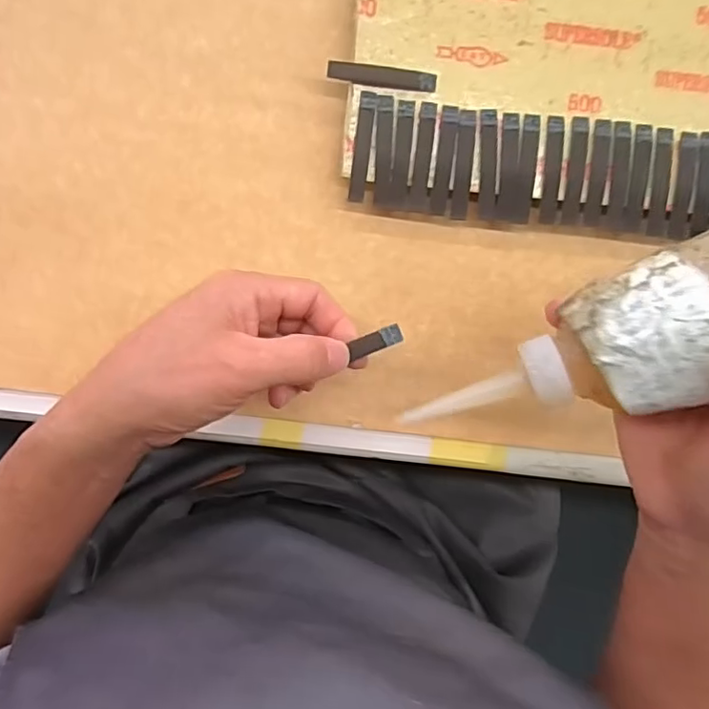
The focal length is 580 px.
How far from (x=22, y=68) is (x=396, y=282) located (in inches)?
9.65

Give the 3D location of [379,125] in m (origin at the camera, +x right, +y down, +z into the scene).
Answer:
(0.013, -0.128, 0.323)

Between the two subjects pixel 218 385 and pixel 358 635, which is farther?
pixel 358 635

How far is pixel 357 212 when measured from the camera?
13.52 inches

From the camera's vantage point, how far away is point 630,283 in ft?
0.759

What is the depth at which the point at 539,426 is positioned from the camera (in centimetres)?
36.2

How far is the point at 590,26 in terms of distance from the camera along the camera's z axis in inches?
12.98

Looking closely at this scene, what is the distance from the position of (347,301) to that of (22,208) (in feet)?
0.637

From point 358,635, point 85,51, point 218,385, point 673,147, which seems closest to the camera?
point 218,385

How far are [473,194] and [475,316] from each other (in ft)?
0.238

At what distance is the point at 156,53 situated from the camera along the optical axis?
316mm

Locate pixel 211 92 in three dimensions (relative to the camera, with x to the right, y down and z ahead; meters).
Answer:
(-0.083, -0.151, 0.323)

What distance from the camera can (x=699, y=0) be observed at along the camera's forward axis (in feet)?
1.096

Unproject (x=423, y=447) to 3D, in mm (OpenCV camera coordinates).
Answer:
(39, 54, 354)

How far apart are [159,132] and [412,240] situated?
6.27 inches

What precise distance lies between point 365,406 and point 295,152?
15.5cm

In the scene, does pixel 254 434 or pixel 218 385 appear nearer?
pixel 218 385

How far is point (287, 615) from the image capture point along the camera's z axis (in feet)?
0.920

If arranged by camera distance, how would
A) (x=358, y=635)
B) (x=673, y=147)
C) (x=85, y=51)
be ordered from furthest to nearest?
(x=673, y=147) > (x=85, y=51) > (x=358, y=635)

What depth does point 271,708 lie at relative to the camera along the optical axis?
0.224m

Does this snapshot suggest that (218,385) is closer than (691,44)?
Yes

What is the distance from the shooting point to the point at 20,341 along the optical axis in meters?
0.328

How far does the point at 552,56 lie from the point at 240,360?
0.248 m
